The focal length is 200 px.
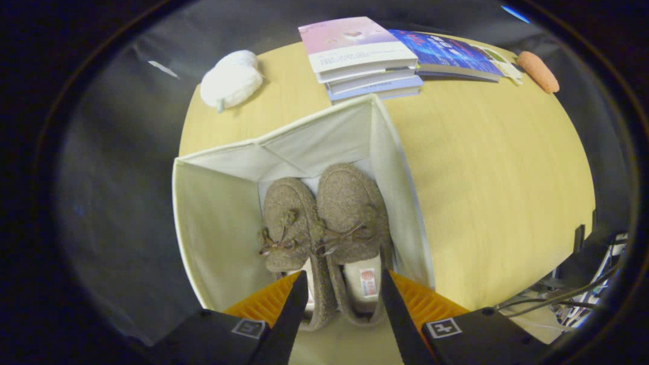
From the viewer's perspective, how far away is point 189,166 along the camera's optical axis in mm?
174

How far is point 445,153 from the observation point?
10.66 inches

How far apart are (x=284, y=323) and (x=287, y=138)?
0.144m

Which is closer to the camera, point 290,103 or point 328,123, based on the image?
point 328,123

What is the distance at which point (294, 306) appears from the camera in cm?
9.6

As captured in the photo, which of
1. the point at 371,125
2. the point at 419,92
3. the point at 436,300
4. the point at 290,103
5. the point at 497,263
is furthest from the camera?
the point at 290,103

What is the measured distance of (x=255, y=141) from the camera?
147 millimetres

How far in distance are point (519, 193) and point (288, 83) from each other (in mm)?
523

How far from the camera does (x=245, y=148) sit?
6.22 inches

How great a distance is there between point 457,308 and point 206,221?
0.226m

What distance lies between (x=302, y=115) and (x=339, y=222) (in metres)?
0.233

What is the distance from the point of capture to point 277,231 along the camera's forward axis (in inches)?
9.18

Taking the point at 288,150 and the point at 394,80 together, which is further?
the point at 394,80

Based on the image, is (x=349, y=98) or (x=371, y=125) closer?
(x=371, y=125)

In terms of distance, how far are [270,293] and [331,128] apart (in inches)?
5.72

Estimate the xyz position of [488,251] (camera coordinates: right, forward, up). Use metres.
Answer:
(0.261, 0.217, -0.122)

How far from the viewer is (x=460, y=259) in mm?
227

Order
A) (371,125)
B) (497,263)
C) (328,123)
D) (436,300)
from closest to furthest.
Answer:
(436,300)
(328,123)
(371,125)
(497,263)

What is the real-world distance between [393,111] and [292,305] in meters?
0.332

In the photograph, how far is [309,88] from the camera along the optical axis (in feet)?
1.153

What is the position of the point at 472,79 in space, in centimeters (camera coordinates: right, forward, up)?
(30.6, 28.3, 28.2)

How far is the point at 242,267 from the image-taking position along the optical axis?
0.666 ft

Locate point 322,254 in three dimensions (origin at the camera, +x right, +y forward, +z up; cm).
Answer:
(-0.5, 21.1, -9.3)
